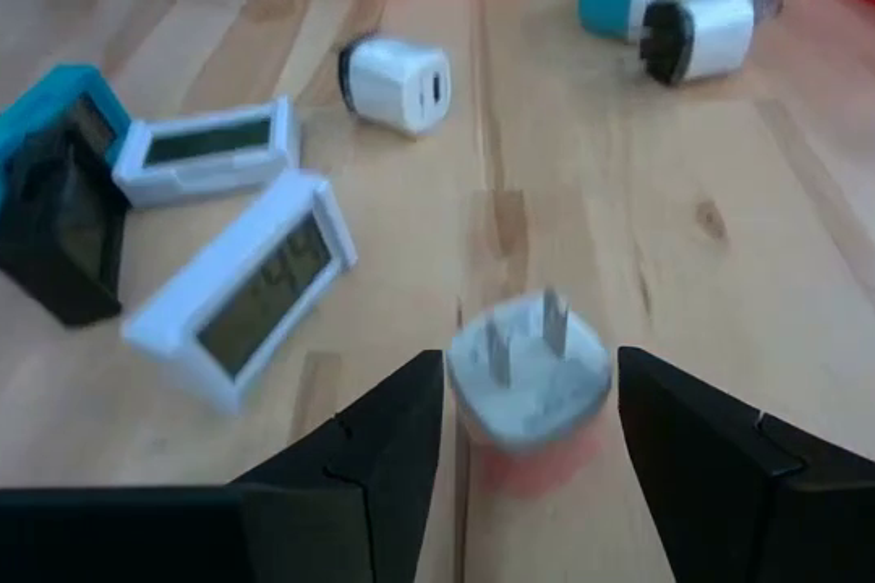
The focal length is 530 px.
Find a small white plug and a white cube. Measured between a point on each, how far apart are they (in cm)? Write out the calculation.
Small white plug: pixel (527, 376), depth ~ 9.6 cm
White cube: pixel (396, 81), depth ~ 19.5 cm
Offset across the image ~ 10.1 cm
Depth offset = 19.5 - 9.6 = 9.9 cm
Distance = sqrt(offset across the image**2 + depth offset**2) = sqrt(10.1**2 + 9.9**2) = 14.1 cm
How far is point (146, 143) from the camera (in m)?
0.199
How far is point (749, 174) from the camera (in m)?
0.189
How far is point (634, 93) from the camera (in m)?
0.224
